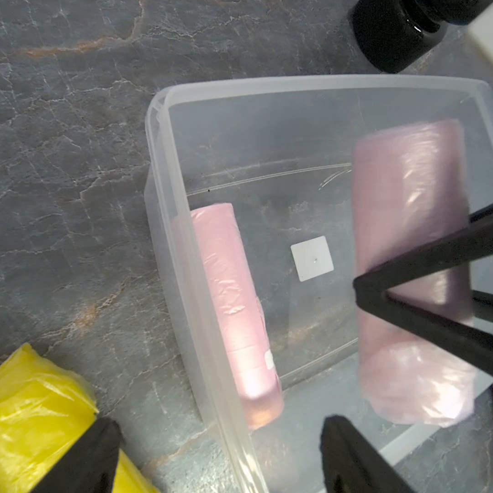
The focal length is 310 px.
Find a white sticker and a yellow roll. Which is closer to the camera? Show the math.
White sticker: pixel (311, 257), depth ≈ 27.2 cm
Yellow roll: pixel (19, 431), depth ≈ 13.6 cm
Compare the depths: 13.6 < 27.2
Answer: yellow roll
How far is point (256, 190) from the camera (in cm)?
26.0
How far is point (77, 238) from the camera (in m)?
0.200
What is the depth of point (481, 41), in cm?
11.1
